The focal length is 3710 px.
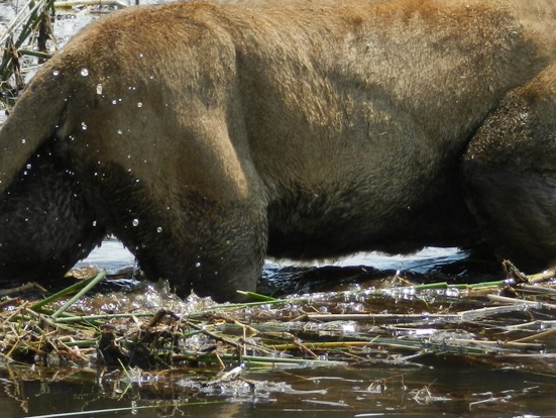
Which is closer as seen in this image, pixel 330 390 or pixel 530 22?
pixel 330 390

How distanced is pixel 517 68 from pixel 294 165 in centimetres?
134

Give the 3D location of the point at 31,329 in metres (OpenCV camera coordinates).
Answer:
(-0.71, 0.35, 10.76)

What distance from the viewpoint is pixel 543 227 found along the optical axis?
42.6 feet

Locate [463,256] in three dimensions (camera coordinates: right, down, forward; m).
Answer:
(0.71, 0.18, 14.15)

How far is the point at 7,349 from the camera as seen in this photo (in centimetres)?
1065

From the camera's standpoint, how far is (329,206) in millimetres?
12397

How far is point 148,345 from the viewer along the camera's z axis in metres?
10.5

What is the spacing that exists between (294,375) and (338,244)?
6.92ft

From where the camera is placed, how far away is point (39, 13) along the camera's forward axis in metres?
16.5

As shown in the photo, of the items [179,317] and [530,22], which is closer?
[179,317]

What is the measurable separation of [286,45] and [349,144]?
1.65 ft

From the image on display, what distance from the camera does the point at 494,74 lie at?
13.1 meters

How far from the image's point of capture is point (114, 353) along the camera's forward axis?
10.6 m

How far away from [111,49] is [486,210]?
7.13ft

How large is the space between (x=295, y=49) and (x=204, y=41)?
0.55 m

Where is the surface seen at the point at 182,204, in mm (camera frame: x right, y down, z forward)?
(-292, -14, 11350)

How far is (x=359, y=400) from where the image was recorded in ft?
33.7

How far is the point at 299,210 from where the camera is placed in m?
12.3

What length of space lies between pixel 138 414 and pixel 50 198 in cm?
182
